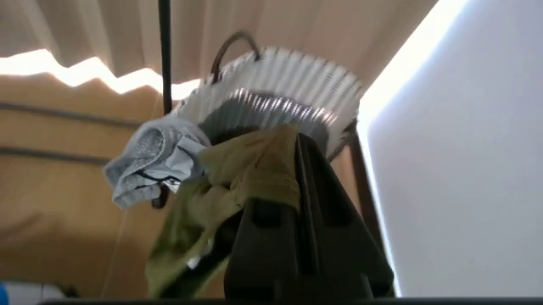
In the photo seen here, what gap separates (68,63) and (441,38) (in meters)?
1.178

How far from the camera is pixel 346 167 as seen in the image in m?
1.077

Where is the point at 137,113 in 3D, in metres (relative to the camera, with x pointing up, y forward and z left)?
(0.136, 0.933, 0.444)

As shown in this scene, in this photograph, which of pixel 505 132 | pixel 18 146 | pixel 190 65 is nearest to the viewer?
pixel 505 132

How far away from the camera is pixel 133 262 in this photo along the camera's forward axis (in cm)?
73.6

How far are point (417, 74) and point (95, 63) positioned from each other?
1070 millimetres

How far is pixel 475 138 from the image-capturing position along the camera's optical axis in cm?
64.8

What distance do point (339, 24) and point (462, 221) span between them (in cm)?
76.0

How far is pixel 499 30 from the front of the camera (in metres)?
0.605

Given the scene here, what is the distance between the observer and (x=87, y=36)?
0.929 meters

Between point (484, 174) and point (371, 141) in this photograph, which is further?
point (371, 141)

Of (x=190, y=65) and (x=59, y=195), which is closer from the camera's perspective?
(x=59, y=195)

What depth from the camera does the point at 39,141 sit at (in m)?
0.811

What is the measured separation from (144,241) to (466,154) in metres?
0.864

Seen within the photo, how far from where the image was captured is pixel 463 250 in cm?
66.2

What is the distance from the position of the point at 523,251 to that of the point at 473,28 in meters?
0.510

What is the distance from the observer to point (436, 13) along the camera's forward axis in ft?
2.462

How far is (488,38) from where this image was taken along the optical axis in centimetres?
62.6

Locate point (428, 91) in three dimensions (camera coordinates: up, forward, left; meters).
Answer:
(0.177, 0.769, -0.448)

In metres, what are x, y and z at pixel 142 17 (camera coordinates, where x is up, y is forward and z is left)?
(0.444, 0.889, 0.411)

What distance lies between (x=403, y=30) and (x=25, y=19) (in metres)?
1.187

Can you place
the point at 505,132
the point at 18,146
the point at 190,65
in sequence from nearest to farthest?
the point at 505,132 < the point at 18,146 < the point at 190,65

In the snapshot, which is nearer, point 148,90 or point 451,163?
point 451,163
